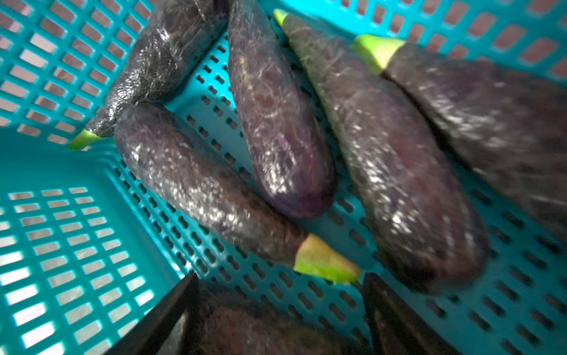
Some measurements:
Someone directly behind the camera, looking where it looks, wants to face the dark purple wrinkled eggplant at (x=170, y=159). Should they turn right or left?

left

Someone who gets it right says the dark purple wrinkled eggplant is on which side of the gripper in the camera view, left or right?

left

